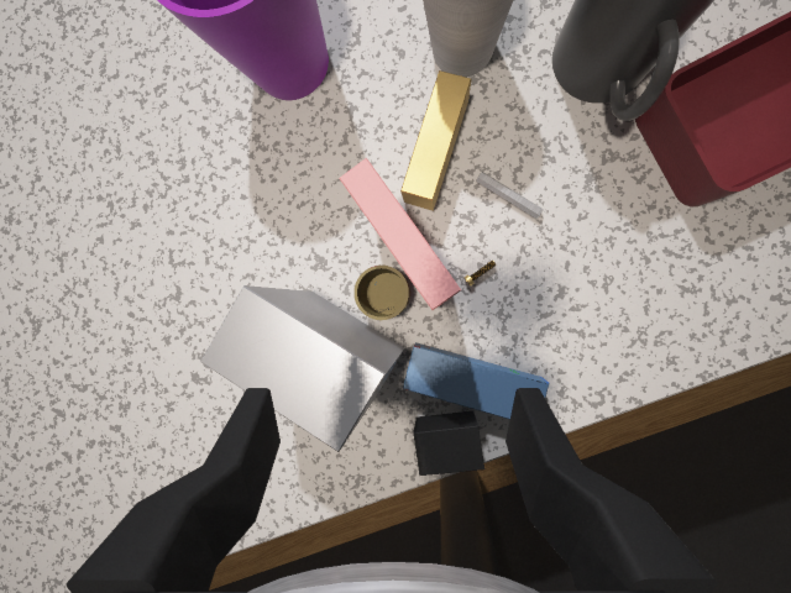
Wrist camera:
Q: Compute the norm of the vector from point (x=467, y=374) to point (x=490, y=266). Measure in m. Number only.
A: 0.089
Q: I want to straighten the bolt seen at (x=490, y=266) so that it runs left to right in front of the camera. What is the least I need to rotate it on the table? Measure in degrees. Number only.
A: 35
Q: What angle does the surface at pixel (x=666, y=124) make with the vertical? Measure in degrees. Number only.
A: 0
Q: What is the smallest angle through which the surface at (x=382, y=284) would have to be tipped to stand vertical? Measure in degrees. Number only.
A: 90
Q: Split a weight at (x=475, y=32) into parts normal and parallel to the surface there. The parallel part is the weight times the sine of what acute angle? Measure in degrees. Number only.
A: 84
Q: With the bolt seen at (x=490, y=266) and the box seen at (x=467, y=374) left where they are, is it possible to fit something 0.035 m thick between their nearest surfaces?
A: yep
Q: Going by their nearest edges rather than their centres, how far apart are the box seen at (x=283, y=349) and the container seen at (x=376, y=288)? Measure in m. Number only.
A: 0.011
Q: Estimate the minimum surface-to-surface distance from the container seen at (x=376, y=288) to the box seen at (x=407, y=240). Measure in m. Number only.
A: 0.005
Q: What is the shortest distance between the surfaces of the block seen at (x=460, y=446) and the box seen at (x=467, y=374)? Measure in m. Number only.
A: 0.007
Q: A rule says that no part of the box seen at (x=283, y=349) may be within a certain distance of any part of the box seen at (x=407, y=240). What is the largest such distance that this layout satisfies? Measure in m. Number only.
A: 0.042
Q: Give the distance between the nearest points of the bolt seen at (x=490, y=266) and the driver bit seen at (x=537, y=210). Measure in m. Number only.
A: 0.047
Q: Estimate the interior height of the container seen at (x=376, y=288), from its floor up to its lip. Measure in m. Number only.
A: 0.036
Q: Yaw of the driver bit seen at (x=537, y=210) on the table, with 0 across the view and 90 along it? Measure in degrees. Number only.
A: 34
